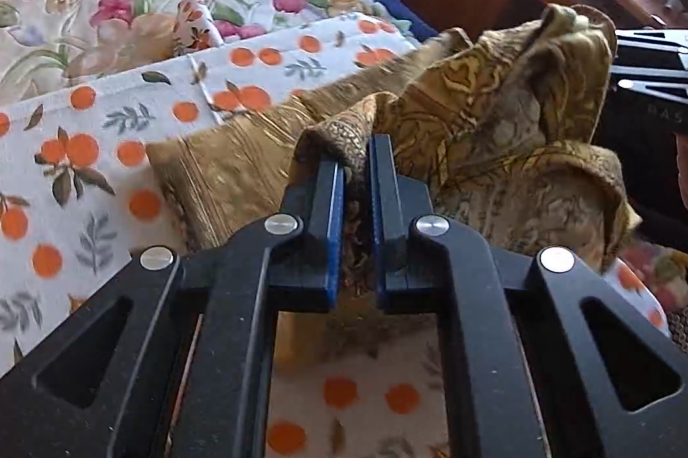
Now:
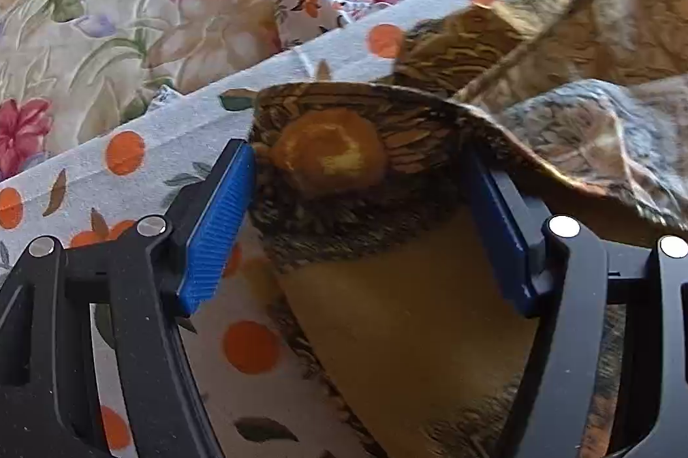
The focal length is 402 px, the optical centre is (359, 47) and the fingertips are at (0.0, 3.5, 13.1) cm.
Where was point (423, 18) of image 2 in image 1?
[267, 50]
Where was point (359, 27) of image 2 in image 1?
[227, 47]
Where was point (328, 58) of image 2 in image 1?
[206, 61]
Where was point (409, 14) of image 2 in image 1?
[260, 44]
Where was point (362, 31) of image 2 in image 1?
[228, 49]
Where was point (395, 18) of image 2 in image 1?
[250, 45]
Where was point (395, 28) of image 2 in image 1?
[249, 51]
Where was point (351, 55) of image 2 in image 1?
[220, 61]
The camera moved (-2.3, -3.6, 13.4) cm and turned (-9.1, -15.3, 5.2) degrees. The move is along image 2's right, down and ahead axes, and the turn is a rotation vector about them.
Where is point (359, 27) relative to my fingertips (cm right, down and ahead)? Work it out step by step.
Same point in image 1: (227, 47)
Lens distortion: small
Without the rotation = (227, 47) rotated by (9.1, 15.3, -5.2) degrees = (336, -9)
Shift in y = -9 − 27 = -36 px
Pixels from centre = -9 − 47 = -56 px
Depth = (focal length × move down − pixels from centre × move ahead) / shift = (402 × (-3.6) − (-56) × 13.4) / (-36) = (-1447.2 − (-750.4)) / (-36) = -696.8 / (-36) = 19.4 cm
Right of the camera = (x − centre x) × depth / focal length = (359 − 359) × 19.4 / 402 = 0.0 cm
Down from the camera = (y − centre y) × depth / focal length = (27 − 47) × 19.4 / 402 = -1.0 cm
Offset = (right, down, depth) − fingertips = (0.0, -1.0, 19.4) − (0.0, 3.5, 13.1) = (0.0, -4.5, 6.3) cm
Would the fingertips close on that exact spot? no
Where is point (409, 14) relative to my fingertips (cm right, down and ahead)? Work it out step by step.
Same point in image 1: (260, 44)
Lens distortion: too large to triangulate
Depth by eye ≈ 20.8 cm
Right of the camera = (x − centre x) × depth / focal length = (409 − 359) × 20.8 / 402 = 2.6 cm
Down from the camera = (y − centre y) × depth / focal length = (14 − 47) × 20.8 / 402 = -1.7 cm
Offset = (right, down, depth) − fingertips = (2.6, -1.7, 20.8) − (0.0, 3.5, 13.1) = (2.6, -5.2, 7.7) cm
Would the fingertips close on that exact spot? no
